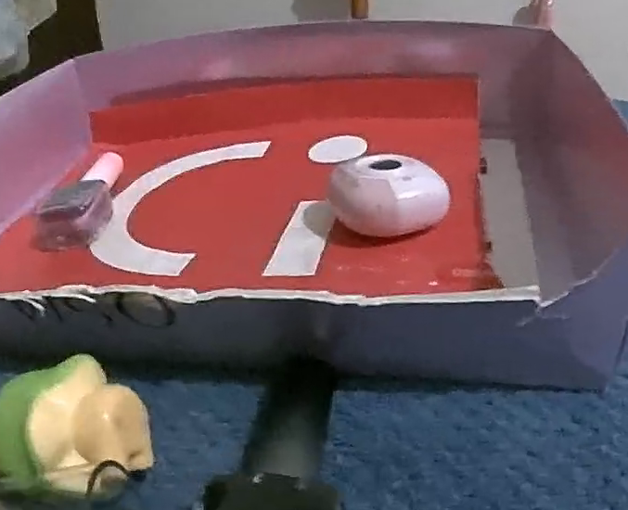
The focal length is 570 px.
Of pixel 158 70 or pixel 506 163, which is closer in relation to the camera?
pixel 506 163

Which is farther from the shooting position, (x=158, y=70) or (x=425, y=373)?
(x=158, y=70)

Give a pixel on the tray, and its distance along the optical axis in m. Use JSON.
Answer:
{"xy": [257, 321], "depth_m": 0.150}

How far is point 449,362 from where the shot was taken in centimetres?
15.1

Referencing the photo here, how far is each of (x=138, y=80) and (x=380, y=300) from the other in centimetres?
29.5

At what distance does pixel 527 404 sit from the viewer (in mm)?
151

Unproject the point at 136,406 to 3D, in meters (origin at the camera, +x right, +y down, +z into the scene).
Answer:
(-0.046, 0.037, 0.138)

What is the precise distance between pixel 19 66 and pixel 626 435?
1132 millimetres

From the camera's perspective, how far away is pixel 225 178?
0.306m

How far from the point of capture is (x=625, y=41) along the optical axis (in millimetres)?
1089

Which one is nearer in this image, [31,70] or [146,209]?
[146,209]

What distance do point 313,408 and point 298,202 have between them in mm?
143

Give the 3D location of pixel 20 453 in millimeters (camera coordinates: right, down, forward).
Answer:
(-73, 44, 120)

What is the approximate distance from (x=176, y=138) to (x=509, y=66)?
211 millimetres

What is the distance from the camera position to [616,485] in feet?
0.401

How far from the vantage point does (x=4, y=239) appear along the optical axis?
286 mm

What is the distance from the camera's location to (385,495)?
0.431ft

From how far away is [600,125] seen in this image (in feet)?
0.581
